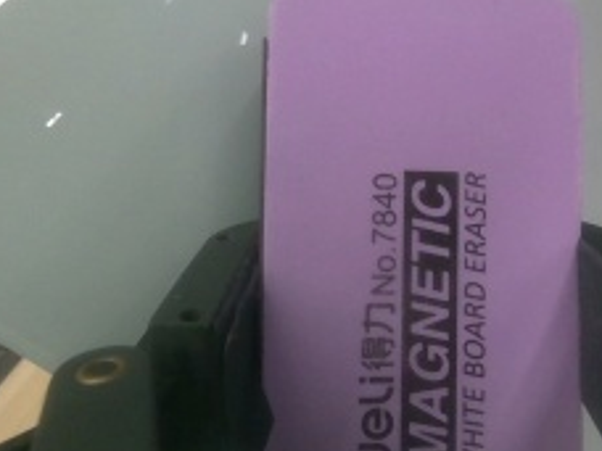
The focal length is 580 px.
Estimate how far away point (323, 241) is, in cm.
7.8
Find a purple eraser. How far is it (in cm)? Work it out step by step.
Pixel: (423, 193)
Endpoints: (262, 255), (574, 255)
Span in the image = 574 − 262 = 312 px
Real span ≈ 4.4 cm
Distance = focal length × real span / span in the image = 580 × 4.4 / 312 = 8.2 cm
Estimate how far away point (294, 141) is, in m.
0.08
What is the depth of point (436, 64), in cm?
8.1
